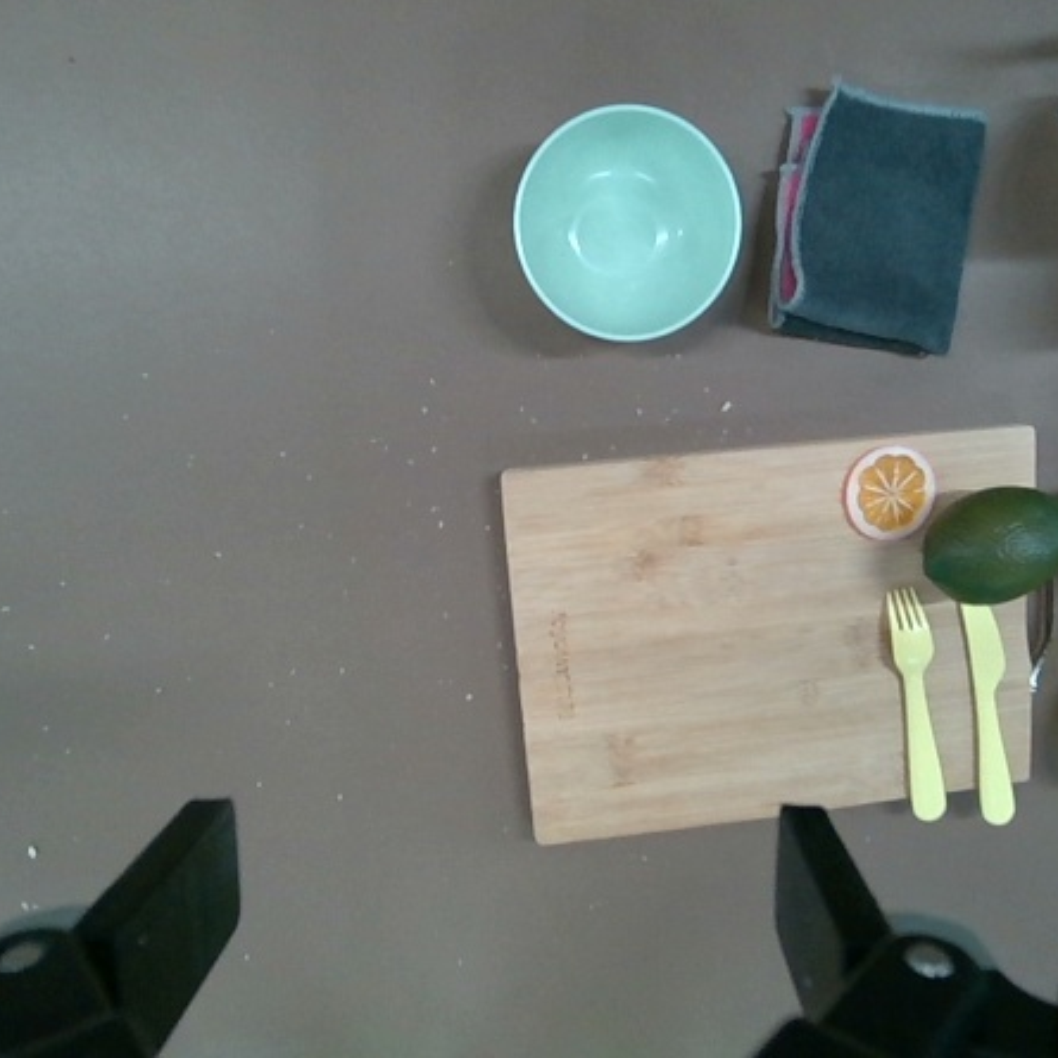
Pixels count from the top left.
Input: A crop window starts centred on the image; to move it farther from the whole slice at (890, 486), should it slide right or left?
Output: Left
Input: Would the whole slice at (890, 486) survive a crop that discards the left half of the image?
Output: Yes
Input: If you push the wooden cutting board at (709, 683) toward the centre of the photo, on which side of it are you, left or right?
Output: Right
